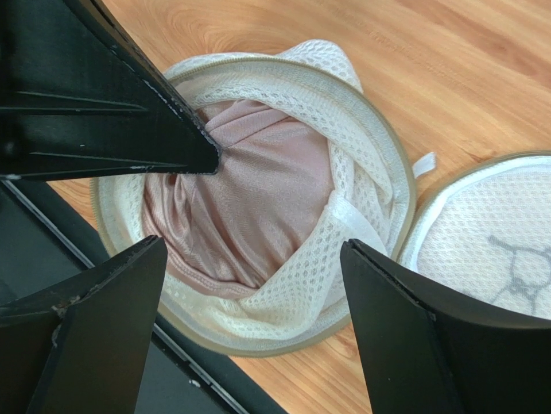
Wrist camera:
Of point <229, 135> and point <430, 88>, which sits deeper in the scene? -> Point <430, 88>.
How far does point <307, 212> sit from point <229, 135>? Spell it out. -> Five centimetres.
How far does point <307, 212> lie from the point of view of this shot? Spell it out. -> Seventeen centimetres.
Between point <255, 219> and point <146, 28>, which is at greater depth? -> Point <146, 28>.
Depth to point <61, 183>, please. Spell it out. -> Twenty-eight centimetres.
